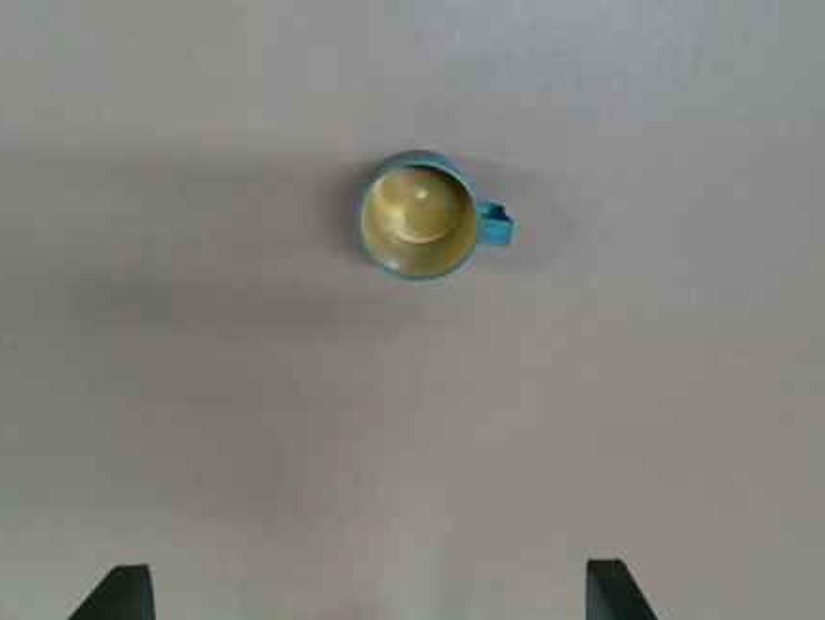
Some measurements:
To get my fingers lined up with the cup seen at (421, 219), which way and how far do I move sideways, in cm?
It comes to 1.6 cm right.
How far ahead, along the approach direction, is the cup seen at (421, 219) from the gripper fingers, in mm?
Around 426 mm forward.
